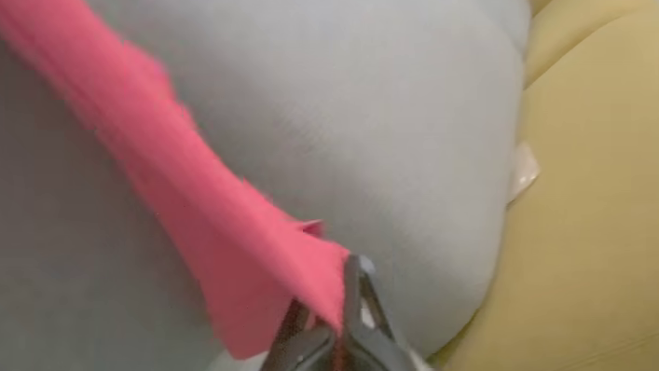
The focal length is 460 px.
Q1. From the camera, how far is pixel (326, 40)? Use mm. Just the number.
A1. 541

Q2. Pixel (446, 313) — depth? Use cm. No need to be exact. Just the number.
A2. 50

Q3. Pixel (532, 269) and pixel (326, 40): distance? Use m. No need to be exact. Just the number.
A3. 0.36

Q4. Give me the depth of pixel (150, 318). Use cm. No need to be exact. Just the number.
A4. 20

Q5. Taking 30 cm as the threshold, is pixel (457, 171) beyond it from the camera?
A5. yes

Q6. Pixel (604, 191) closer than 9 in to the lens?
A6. no

